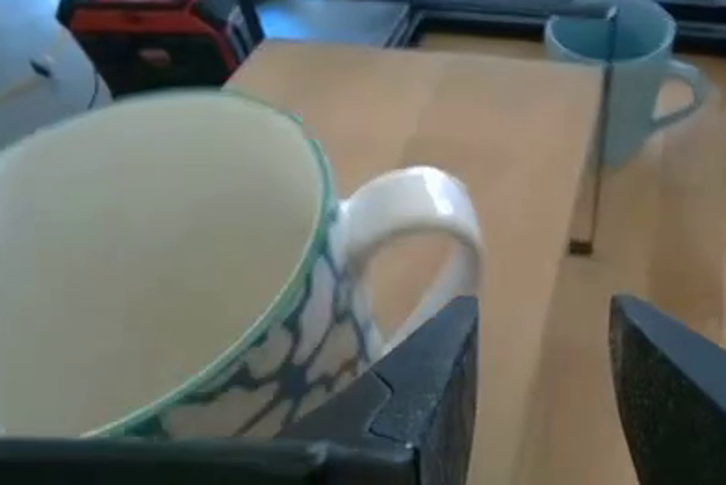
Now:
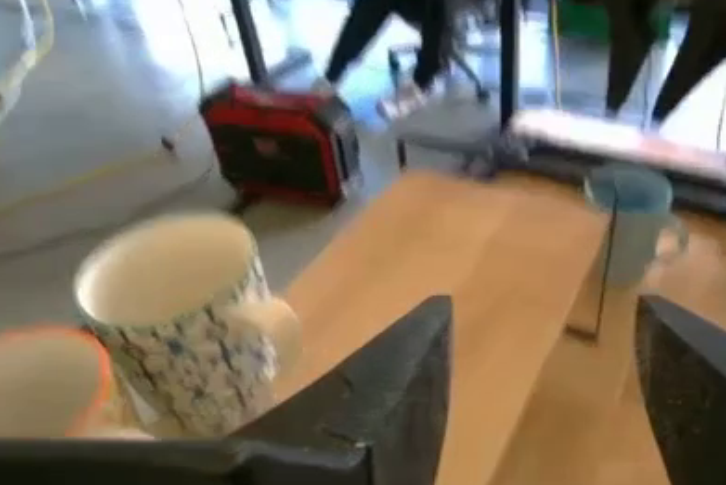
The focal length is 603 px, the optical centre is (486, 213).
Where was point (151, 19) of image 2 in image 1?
out of view
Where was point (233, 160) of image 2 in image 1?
[118, 78]
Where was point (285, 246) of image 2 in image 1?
hidden
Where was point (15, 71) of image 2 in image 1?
out of view
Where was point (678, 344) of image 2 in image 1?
on the gripper
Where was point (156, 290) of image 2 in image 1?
out of view
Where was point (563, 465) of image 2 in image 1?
[579, 453]
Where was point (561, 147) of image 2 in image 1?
out of view
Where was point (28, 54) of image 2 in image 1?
out of view
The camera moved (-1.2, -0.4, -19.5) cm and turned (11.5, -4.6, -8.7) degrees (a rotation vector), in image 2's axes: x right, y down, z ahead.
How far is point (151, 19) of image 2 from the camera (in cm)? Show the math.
Same point in image 1: out of view, so can't triangulate
Depth by eye ≈ 409.7 cm
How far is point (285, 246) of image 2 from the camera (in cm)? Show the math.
Same point in image 1: hidden, so can't triangulate
Depth by eye ≈ 212.2 cm
